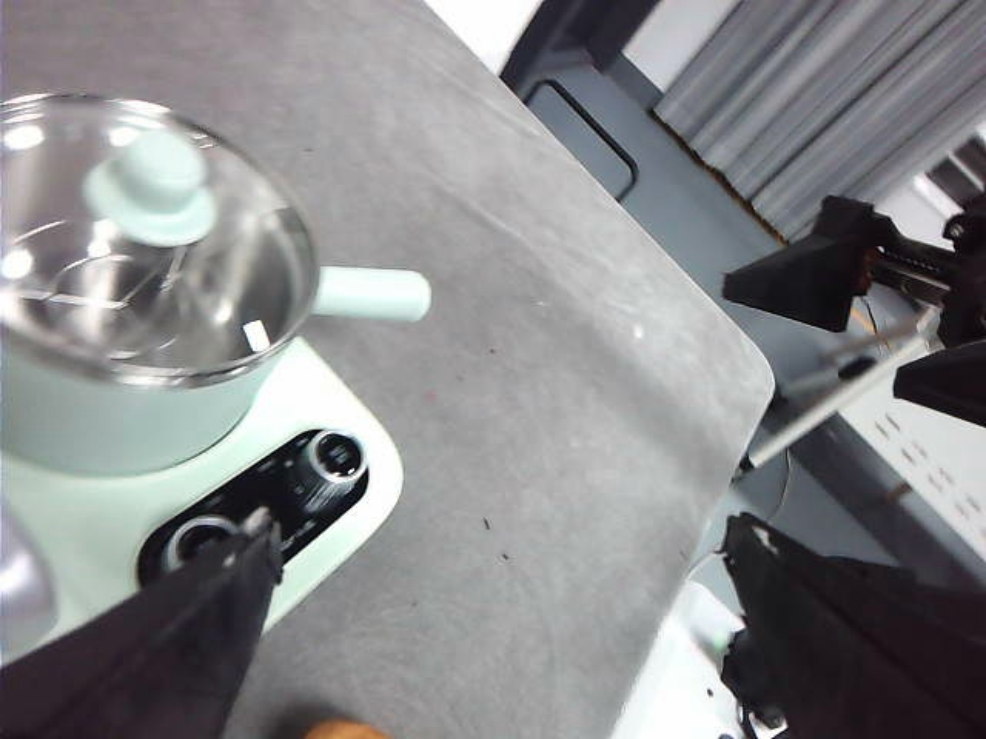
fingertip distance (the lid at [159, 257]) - 25.9 cm
